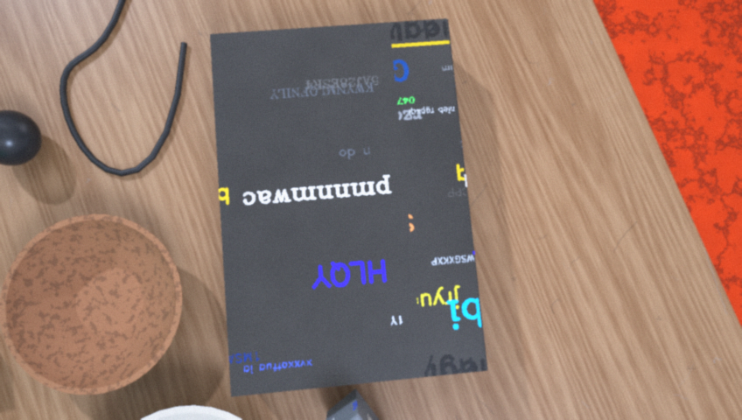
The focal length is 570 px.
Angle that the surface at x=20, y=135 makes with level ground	49 deg
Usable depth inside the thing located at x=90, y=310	0.021 m
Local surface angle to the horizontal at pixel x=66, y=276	37 deg
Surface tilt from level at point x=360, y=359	0 deg
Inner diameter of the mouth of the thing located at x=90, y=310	0.080 m
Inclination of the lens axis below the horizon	82 deg
